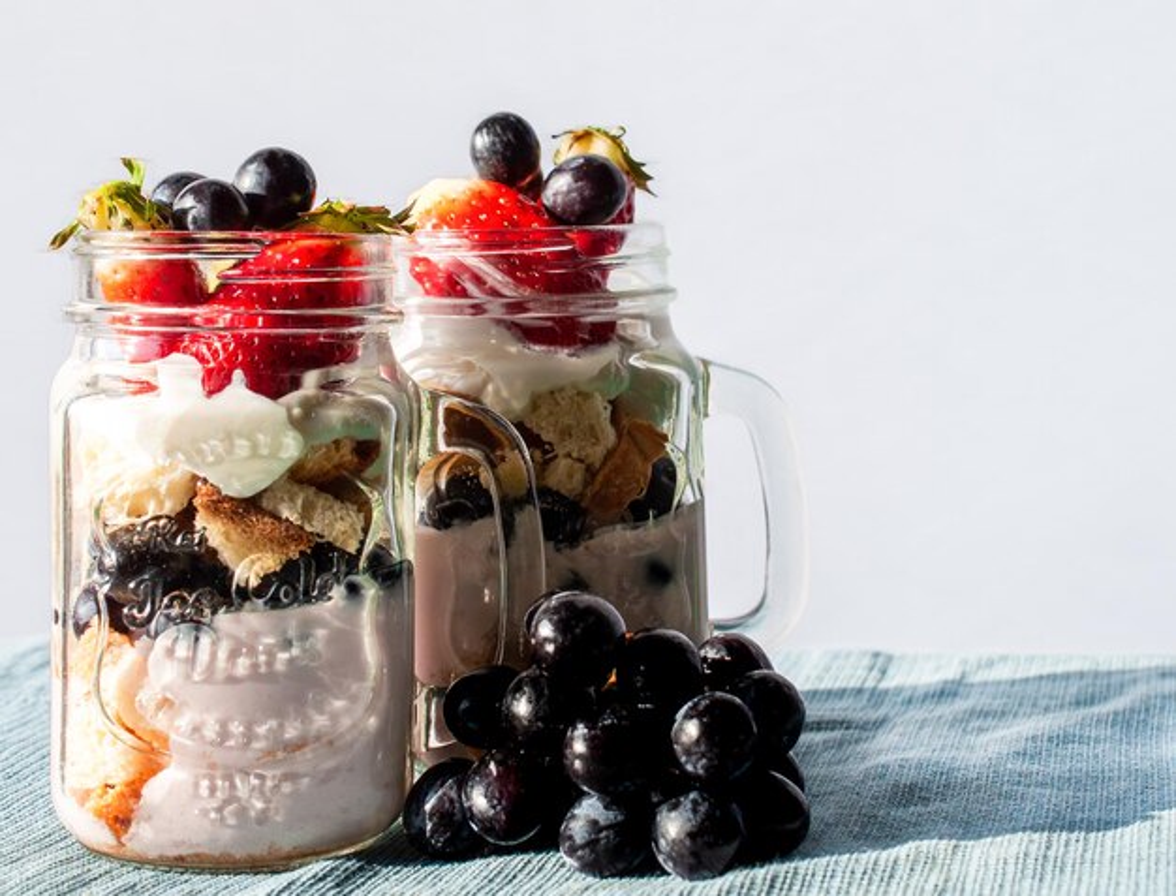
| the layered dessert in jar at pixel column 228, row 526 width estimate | 69 mm |
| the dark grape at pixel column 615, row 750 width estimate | 21 mm |
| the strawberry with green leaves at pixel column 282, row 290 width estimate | 30 mm |
